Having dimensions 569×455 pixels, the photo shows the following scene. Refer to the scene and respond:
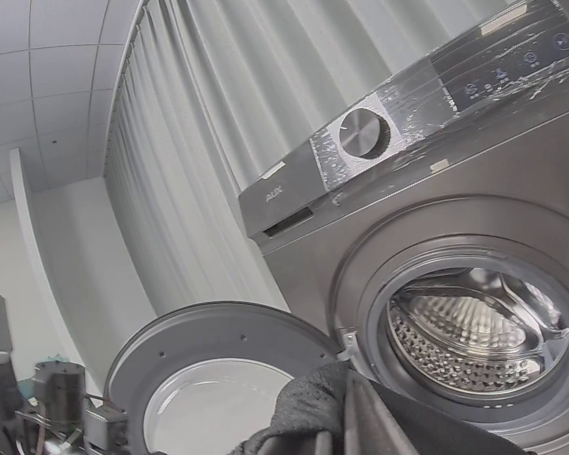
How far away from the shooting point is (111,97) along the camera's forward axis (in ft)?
8.683

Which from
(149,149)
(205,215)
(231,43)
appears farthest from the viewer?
(149,149)

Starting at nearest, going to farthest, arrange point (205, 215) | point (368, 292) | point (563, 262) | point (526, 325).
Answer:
point (563, 262) → point (368, 292) → point (526, 325) → point (205, 215)

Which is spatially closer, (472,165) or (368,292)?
(472,165)

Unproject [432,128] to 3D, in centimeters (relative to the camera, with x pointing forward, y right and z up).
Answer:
(24.7, 15.1, 10.5)

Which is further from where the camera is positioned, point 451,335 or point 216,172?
point 216,172

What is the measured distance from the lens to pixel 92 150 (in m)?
3.277

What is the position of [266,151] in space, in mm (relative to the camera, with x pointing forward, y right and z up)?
(1157, -80, 326)

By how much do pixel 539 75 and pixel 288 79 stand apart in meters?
0.955

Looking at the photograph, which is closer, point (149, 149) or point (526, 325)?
point (526, 325)

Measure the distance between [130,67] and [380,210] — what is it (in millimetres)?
2939

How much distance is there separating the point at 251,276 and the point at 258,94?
3.033ft

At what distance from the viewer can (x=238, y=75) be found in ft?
3.824

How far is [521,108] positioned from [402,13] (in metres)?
0.678

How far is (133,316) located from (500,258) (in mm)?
4044

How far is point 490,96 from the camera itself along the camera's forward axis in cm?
19.9

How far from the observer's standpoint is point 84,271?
3276mm

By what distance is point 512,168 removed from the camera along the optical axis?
0.208m

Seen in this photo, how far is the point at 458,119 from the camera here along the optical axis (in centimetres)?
22.6

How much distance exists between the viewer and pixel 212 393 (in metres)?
0.389

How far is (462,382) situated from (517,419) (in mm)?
159

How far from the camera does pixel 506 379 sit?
0.403 metres

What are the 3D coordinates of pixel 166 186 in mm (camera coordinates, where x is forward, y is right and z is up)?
(2079, -927, 319)
